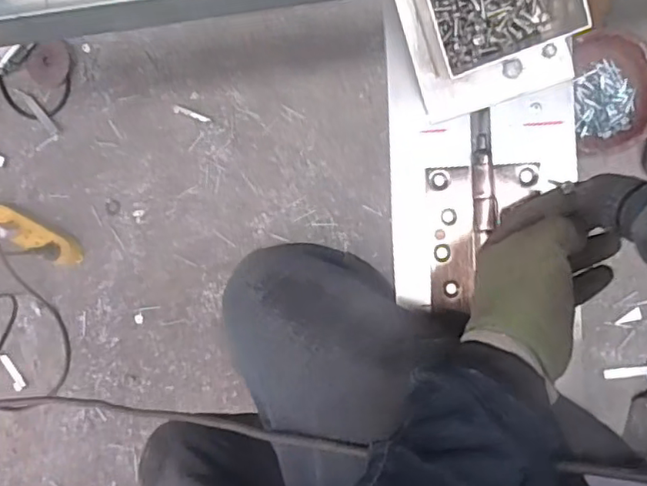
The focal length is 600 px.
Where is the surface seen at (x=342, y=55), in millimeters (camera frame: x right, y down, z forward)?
(36, -348, 1109)

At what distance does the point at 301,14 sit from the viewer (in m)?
1.111

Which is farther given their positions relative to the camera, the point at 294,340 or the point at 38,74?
the point at 38,74

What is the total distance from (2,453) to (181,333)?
449 millimetres

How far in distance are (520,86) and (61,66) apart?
1013 mm

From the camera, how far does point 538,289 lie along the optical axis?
37.1 cm

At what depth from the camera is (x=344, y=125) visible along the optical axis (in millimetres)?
1129

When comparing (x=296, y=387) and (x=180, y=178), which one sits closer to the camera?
(x=296, y=387)

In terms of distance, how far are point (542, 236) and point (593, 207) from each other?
47 mm

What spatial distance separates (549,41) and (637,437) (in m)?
0.876

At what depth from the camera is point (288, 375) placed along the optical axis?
0.454 m

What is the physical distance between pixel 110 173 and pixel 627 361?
1050 millimetres

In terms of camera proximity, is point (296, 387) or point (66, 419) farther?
point (66, 419)

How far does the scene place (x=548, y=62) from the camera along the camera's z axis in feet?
1.643

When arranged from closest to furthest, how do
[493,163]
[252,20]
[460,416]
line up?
[460,416] → [493,163] → [252,20]

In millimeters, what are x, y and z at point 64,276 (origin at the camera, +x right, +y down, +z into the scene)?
(-523, 68, 1202)

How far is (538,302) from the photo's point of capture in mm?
371

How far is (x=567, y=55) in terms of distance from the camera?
49.6 centimetres

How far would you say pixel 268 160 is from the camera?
3.776 ft

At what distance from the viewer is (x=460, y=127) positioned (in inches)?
20.35

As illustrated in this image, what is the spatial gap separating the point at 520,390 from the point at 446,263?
0.555 feet

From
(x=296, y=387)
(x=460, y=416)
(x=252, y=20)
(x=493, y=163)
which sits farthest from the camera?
(x=252, y=20)

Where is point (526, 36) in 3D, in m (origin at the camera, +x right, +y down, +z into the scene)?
(0.165, -0.167, 0.483)
